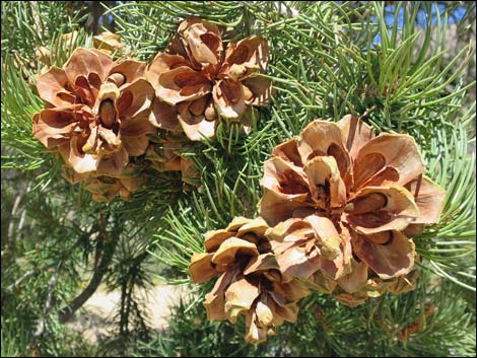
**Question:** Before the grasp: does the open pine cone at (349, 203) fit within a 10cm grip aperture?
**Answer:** Yes.

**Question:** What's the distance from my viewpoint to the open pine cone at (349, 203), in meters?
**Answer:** Roughly 0.289m from the viewpoint.

